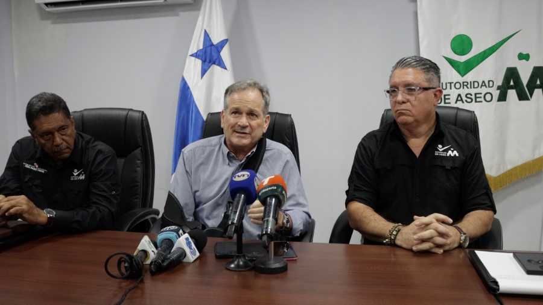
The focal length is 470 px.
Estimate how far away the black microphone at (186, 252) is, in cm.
152.7
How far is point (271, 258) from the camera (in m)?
1.44
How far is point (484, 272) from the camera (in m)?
1.35
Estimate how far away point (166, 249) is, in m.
1.57
